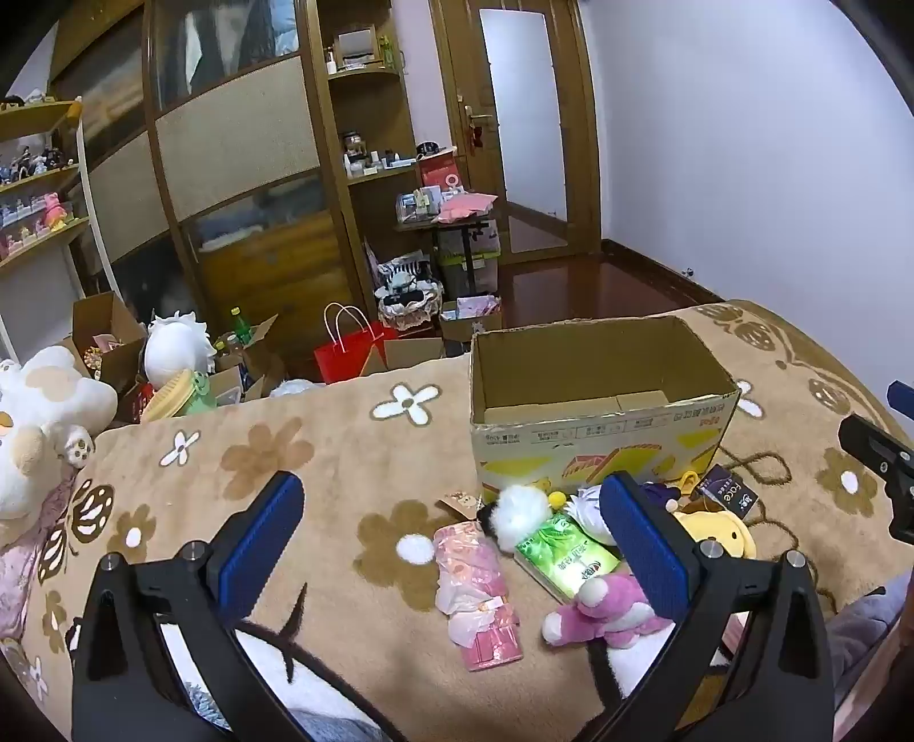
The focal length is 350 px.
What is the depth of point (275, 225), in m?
1.207
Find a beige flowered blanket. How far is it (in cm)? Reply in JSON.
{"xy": [379, 447], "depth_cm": 41.1}
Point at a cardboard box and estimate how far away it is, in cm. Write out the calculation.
Location: (404, 354)
Opposite edges: (366, 360), (443, 344)
Size in the image = sqrt((443 - 366)^2 + (360 - 344)^2) = 79 px
Actual size ≈ 20.8 cm
Distance = focal length * actual size / size in the image = 350 * 20.8 / 79 = 92.2 cm
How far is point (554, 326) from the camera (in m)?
0.362
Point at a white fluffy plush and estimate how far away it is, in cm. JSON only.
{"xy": [521, 508], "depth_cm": 27.3}
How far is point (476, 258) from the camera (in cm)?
158.2
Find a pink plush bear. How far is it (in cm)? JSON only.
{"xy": [610, 607], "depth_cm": 15.4}
